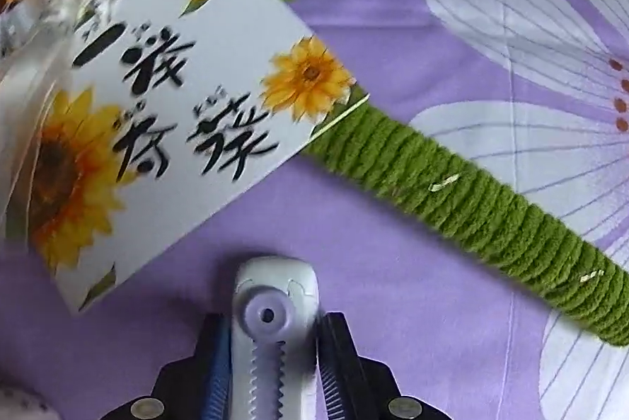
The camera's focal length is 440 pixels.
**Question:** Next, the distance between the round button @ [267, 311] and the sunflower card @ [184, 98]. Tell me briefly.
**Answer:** It's about 7 cm.

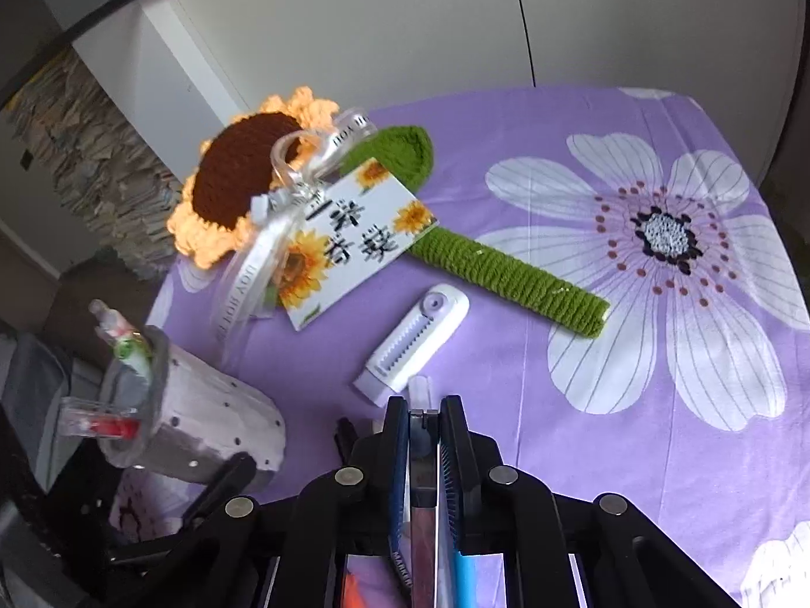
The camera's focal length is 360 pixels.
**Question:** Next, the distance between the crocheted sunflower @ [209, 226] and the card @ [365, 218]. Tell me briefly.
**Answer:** It's about 17 cm.

